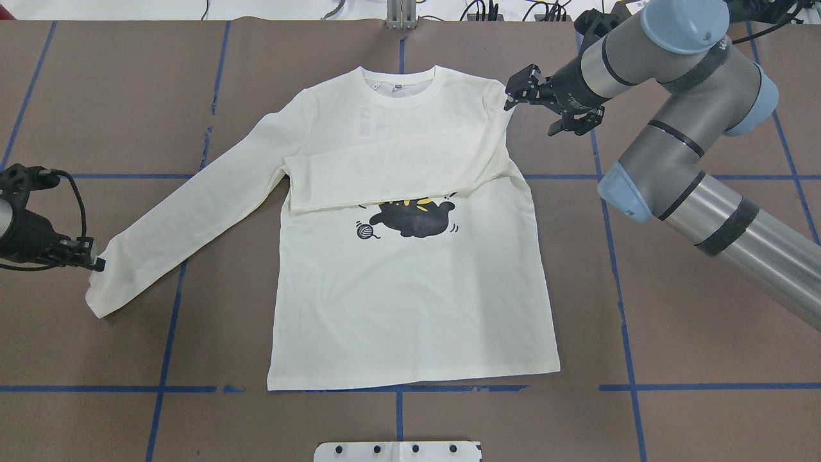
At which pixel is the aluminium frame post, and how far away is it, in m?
(401, 14), 0.992 m
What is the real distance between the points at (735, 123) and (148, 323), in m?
0.93
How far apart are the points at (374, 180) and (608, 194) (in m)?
0.46
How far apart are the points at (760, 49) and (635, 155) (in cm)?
77.6
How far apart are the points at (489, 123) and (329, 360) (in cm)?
56.2
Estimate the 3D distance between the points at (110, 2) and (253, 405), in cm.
114.4
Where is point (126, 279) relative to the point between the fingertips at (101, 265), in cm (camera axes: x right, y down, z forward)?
1.4, 2.8, 4.7
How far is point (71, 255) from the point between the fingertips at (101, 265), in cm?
6.9
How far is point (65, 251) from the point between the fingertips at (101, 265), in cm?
9.9
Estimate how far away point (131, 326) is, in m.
0.79
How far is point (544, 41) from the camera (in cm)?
102.8
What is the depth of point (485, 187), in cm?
89.2
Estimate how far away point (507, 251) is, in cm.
84.1
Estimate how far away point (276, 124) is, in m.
0.92
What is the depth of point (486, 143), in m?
0.90
